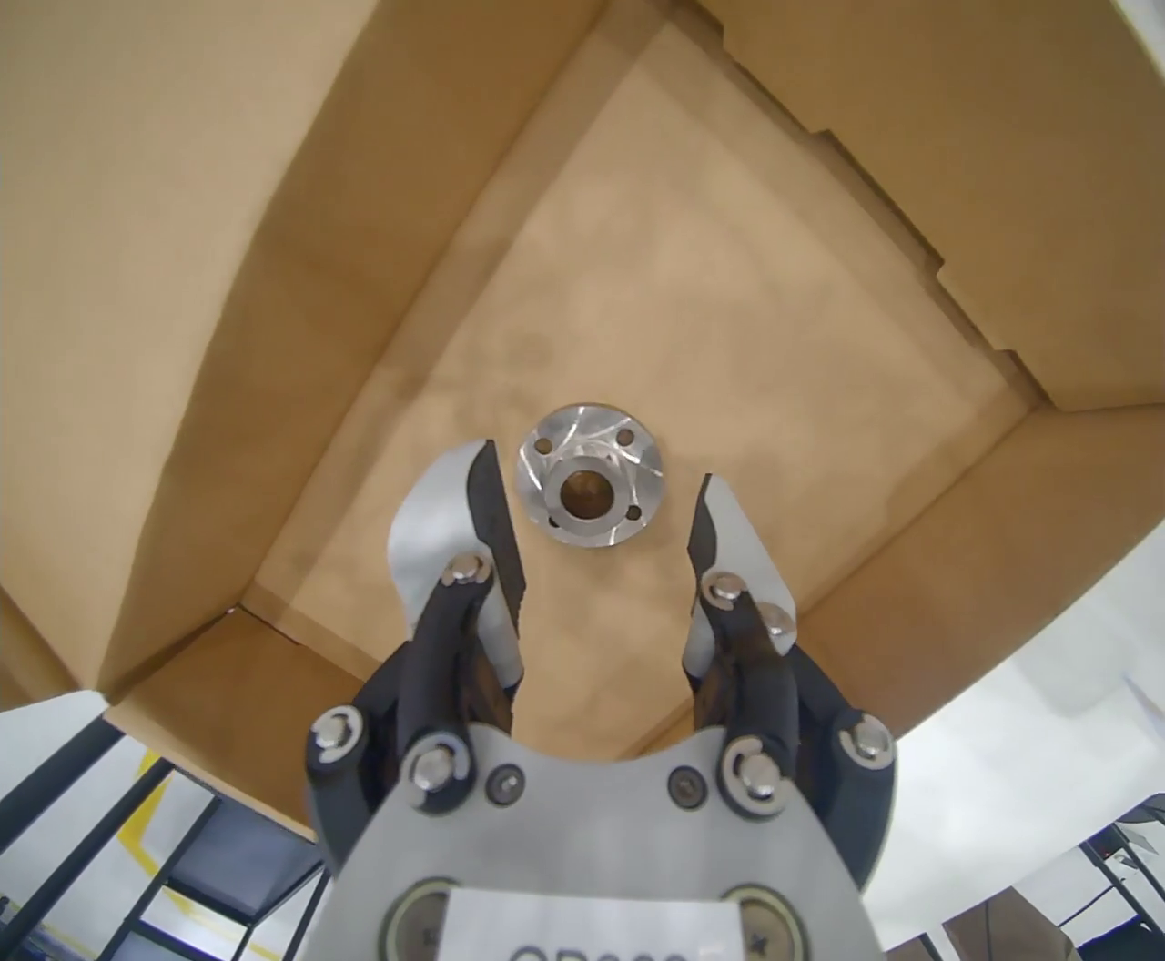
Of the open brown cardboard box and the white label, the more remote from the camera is the open brown cardboard box.
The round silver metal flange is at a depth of sixteen centimetres.
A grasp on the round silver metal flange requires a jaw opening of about five centimetres.
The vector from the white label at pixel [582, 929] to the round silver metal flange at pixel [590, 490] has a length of twelve centimetres.
